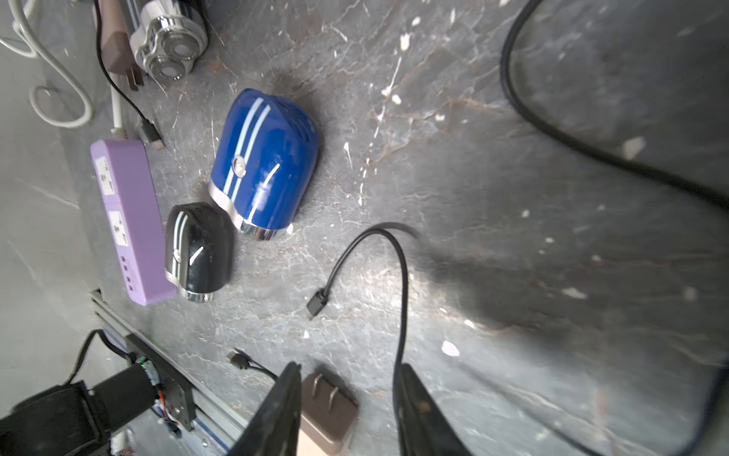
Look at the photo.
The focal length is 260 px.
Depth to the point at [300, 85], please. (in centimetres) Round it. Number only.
14

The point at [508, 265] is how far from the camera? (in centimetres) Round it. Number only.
10

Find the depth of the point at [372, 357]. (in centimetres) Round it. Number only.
15

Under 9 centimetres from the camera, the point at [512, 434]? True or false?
False.

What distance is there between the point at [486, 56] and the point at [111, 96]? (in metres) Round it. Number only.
0.38

